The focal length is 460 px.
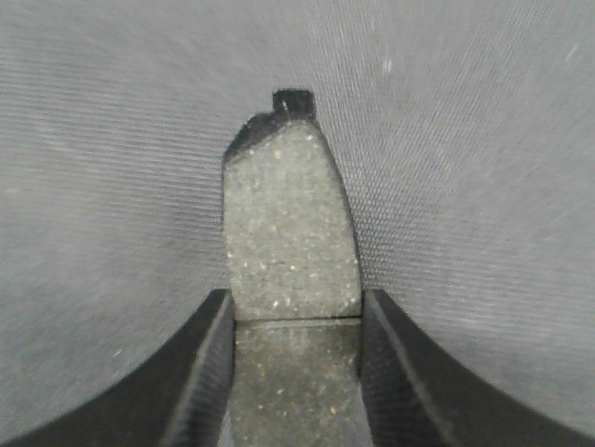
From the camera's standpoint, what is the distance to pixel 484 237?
18.7cm

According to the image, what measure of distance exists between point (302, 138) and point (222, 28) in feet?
0.348

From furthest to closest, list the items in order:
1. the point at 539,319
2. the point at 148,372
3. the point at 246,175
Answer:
the point at 539,319
the point at 246,175
the point at 148,372

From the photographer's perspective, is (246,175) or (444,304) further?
(444,304)

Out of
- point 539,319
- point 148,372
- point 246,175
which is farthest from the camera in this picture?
point 539,319

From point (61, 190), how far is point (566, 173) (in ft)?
0.687

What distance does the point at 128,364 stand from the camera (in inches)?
7.65

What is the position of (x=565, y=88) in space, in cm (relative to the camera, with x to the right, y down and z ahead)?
(10.9, -5.5, 18.7)

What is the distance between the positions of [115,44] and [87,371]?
13.9 cm

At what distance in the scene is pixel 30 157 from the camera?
19.8cm

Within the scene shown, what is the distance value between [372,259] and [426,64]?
84 mm

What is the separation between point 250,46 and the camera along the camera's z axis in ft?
0.637

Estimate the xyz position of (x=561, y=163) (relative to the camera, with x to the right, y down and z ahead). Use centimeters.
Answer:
(10.7, -2.4, 18.6)

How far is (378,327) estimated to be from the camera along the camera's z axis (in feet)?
0.327

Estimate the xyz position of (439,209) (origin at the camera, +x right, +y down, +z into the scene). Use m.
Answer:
(0.058, -0.006, 0.188)

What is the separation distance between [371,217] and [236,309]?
0.092m

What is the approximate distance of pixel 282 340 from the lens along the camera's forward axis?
0.114m

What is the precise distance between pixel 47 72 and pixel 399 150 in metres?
0.155

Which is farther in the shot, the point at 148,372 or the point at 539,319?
the point at 539,319

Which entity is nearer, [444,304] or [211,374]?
[211,374]

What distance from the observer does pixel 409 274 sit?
18.8 centimetres

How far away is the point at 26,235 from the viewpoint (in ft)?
0.648

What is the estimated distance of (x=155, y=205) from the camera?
195mm
